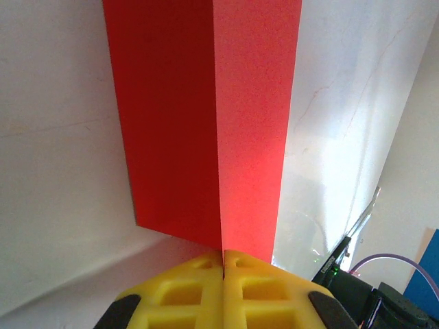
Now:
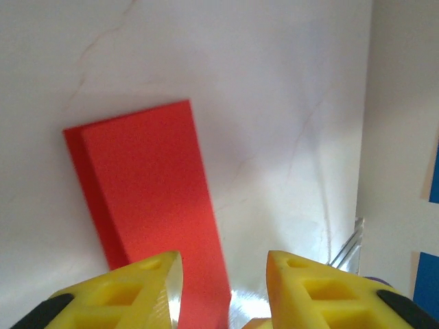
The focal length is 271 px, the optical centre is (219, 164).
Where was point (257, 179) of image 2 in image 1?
[320, 124]
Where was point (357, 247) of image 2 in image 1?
[368, 216]
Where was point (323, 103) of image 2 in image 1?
[398, 36]
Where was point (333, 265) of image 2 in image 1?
[347, 234]
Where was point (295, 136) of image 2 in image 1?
[365, 73]
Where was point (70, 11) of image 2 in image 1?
out of view
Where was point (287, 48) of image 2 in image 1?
out of view
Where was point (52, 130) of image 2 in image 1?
out of view
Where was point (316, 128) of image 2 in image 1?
[383, 69]
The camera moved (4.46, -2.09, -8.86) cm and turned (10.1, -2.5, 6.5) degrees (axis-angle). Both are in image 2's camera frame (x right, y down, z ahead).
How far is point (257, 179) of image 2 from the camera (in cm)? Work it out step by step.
In image 1: (320, 124)
Lens distortion: small
Corrected for the turn = (320, 124) rotated by (-10.1, 2.5, -6.5) degrees = (330, 160)
Shift in x = 330 - 257 = 73 px
Pixels from centre = 330 - 219 = 111 px
Depth = (focal length * move right - pixels from centre * move ahead) / shift = (271 * 4.46 - 111 * (-8.86)) / 73 = (1208.66 - (-983.46)) / 73 = 2192.12 / 73 = 30.0 cm
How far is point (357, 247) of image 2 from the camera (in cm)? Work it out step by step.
In image 1: (368, 216)
Lens distortion: small
Corrected for the turn = (368, 216) rotated by (-10.1, 2.5, -6.5) degrees = (399, 250)
Shift in x = 399 - 357 = 42 px
Pixels from centre = 399 - 219 = 180 px
Depth = (focal length * move right - pixels from centre * move ahead) / shift = (271 * 4.46 - 180 * (-8.86)) / 42 = (1208.66 - (-1594.8)) / 42 = 2803.46 / 42 = 66.7 cm
